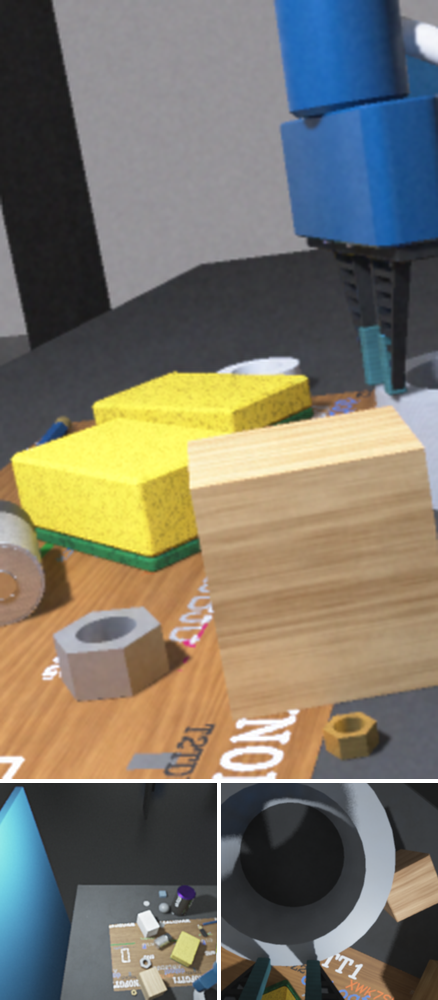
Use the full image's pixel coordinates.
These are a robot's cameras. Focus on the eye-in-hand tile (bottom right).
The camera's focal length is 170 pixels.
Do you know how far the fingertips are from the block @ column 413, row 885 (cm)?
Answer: Distance is 8 centimetres.
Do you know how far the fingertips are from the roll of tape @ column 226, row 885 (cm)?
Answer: Distance is 6 centimetres.
